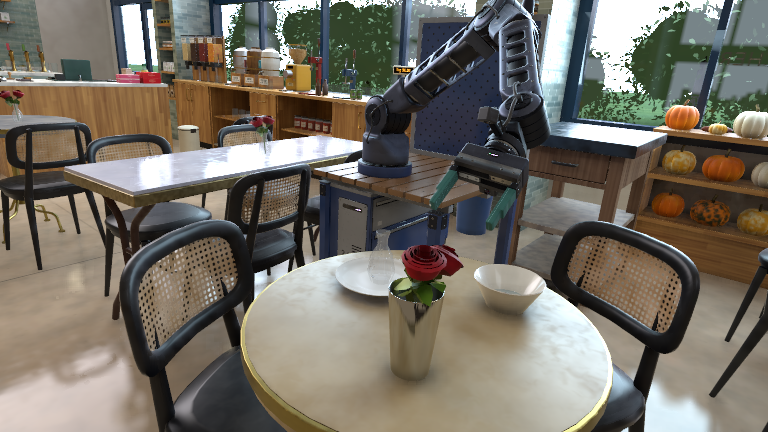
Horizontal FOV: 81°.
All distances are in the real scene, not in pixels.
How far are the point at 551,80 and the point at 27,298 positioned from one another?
3595 mm

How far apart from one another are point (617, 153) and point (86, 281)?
287.9 centimetres

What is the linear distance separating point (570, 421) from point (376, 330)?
1.128ft

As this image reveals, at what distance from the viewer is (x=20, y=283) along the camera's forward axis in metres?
2.429

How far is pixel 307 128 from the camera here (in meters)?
5.200

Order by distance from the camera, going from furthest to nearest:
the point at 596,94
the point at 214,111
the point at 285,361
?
the point at 596,94, the point at 214,111, the point at 285,361

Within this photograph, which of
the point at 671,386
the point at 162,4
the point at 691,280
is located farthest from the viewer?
the point at 162,4

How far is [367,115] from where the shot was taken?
1.583 m

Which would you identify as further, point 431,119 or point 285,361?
point 431,119

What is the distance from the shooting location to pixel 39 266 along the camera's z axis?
8.464 ft

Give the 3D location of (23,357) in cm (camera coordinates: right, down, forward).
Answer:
(-147.7, 58.0, 184.9)

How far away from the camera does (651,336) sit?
3.721ft

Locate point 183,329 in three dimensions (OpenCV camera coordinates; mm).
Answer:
(-467, 264, 1050)

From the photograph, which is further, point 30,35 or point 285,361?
point 30,35

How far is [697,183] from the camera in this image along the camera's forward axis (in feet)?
9.752

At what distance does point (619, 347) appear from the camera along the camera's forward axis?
2159 mm

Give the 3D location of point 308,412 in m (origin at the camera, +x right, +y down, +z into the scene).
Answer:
(-0.104, 0.270, 0.619)

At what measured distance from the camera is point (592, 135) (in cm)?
247.3

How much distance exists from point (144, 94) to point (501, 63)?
5197mm

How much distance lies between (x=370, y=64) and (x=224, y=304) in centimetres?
2035.3

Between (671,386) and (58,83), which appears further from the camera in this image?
(58,83)

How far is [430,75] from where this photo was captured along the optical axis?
1.370 m

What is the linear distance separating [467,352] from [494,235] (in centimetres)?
289.4
